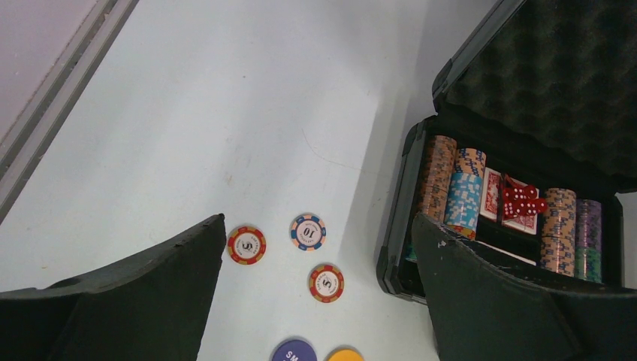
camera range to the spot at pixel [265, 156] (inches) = 15
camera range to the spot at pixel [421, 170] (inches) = 14
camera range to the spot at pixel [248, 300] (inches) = 13
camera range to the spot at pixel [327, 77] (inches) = 16
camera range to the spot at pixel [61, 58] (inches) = 14
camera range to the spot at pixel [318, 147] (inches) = 15
